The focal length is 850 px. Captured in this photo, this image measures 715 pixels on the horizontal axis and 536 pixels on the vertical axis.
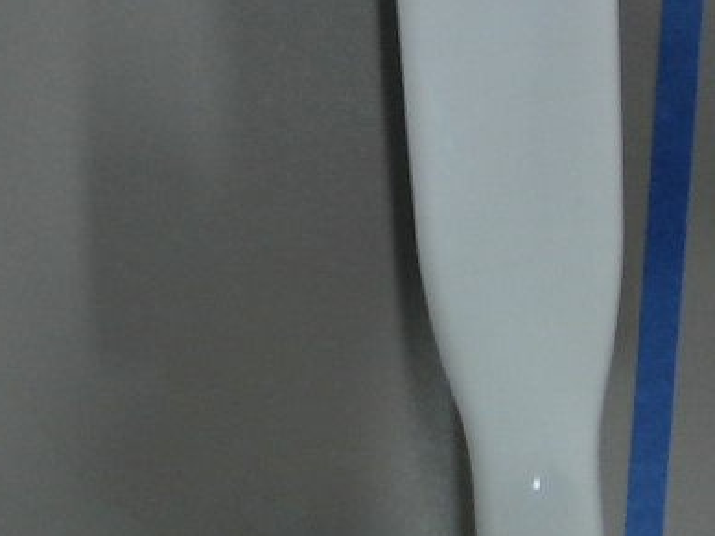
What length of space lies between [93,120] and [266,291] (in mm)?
58

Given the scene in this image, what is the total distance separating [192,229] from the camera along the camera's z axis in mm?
208

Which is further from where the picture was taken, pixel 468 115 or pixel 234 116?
pixel 234 116

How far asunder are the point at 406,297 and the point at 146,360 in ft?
0.216

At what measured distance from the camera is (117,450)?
0.720 ft

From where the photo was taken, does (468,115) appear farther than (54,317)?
No

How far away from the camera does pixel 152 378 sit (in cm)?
21.6

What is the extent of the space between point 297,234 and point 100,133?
52 mm

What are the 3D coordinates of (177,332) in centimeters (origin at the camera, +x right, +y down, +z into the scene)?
(-4.4, 1.6, 21.3)

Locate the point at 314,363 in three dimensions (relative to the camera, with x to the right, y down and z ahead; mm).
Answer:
(-11, 24, 214)

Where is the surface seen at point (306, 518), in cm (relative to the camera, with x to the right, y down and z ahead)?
(-1.3, 6.3, 22.2)

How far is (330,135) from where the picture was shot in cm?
20.2

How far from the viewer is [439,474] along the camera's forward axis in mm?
219

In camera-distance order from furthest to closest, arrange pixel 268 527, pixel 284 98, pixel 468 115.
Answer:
pixel 268 527 > pixel 284 98 > pixel 468 115

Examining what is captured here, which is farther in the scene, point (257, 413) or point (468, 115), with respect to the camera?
point (257, 413)

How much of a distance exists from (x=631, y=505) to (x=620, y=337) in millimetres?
44

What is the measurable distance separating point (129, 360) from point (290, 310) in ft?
0.136

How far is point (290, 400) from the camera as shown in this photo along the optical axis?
21.6cm

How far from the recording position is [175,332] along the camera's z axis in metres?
0.213

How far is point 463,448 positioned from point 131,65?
12.4 cm

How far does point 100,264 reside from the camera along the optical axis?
21.0 cm

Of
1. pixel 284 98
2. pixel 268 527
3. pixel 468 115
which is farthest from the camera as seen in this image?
pixel 268 527

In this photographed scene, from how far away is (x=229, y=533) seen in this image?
8.79 inches
